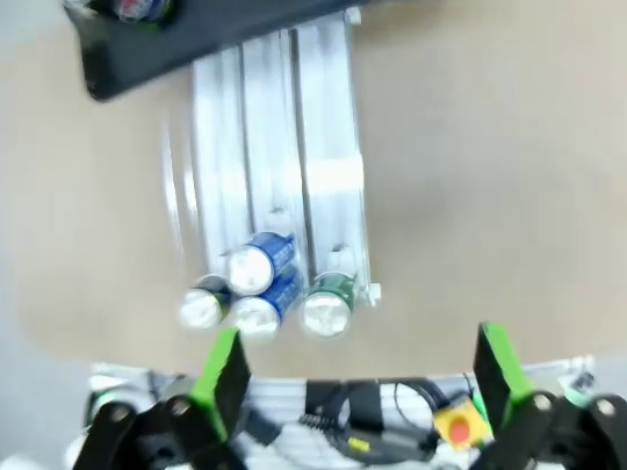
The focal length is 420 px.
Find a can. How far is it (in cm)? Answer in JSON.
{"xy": [256, 264], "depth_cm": 40.7}
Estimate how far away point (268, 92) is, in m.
0.52
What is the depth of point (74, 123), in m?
0.55
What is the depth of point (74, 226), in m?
0.57
